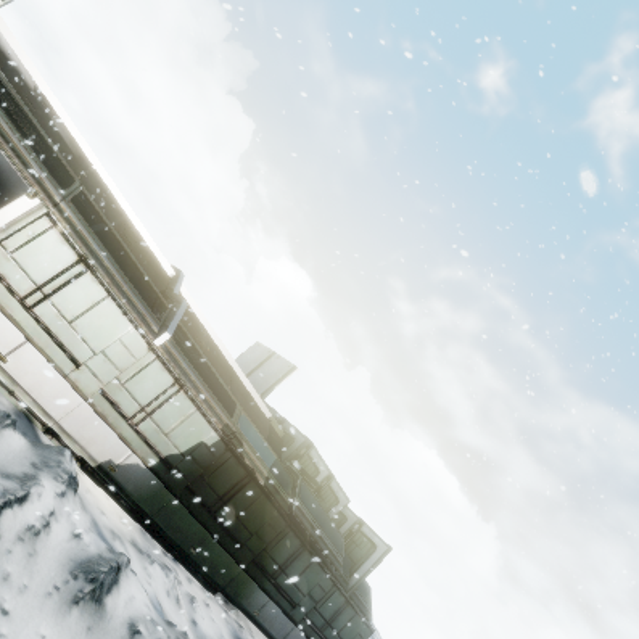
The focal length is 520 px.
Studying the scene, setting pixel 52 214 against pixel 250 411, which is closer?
pixel 52 214

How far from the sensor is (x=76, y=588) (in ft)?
24.6

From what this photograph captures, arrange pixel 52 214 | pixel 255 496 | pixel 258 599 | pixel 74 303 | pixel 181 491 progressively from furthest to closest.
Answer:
pixel 258 599, pixel 255 496, pixel 181 491, pixel 74 303, pixel 52 214

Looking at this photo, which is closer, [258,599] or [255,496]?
[255,496]

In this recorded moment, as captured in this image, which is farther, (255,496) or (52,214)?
(255,496)

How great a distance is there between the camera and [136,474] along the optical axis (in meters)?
12.2

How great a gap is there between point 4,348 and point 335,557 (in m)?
11.7

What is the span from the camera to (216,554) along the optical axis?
1416cm

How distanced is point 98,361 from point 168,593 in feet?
16.8

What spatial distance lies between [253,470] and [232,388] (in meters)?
2.59

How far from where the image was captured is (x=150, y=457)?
12.3 metres

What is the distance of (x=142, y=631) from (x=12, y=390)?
526cm

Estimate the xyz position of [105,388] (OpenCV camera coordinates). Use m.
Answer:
(-4.76, 1.52, 11.20)

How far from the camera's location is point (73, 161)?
38.5 ft

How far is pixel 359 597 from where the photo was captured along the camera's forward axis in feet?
62.7

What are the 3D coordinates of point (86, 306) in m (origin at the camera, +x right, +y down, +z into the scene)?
(-4.88, -0.28, 10.50)

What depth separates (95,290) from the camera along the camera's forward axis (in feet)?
34.5

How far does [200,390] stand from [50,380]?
3660mm

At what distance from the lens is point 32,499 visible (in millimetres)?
7567

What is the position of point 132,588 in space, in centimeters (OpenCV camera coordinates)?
(-323, 460, 880)

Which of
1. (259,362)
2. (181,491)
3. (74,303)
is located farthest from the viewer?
(259,362)

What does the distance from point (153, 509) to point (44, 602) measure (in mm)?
5870

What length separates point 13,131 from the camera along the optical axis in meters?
9.51
